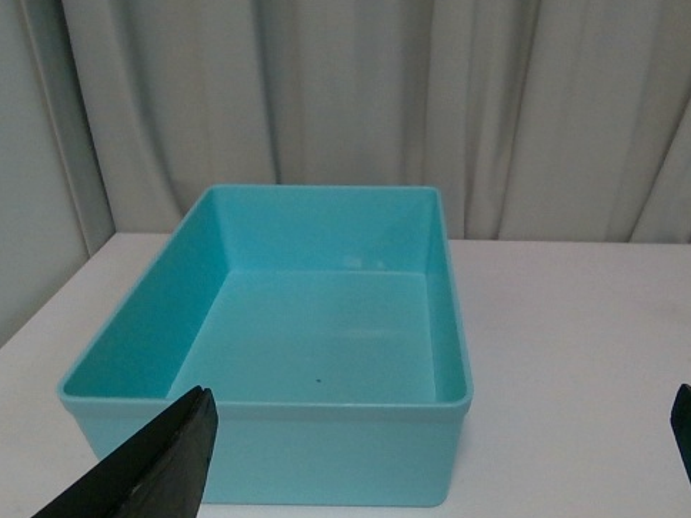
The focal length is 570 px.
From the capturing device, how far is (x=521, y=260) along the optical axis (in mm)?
653

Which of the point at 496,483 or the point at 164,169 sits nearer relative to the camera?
the point at 496,483

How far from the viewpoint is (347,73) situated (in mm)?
584

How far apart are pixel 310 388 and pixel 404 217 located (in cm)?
21.5

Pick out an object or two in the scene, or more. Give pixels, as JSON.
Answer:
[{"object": "teal bin", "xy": [327, 453]}]

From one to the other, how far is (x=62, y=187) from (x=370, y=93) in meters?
0.34

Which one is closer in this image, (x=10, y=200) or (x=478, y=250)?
(x=10, y=200)

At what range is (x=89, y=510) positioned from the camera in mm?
71

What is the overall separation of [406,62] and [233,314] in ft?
1.01

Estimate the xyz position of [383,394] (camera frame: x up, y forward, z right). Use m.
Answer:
(-0.109, 0.454, 0.031)

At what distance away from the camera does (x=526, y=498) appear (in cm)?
37.0

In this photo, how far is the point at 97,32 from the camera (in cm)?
58.5

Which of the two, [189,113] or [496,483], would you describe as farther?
[189,113]

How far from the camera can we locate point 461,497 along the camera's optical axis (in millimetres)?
373

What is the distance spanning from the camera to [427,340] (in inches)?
20.14

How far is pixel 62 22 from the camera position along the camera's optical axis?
0.60 metres

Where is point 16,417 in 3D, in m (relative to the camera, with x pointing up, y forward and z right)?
(-0.124, 0.457, -0.257)

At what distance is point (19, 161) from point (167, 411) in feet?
1.84
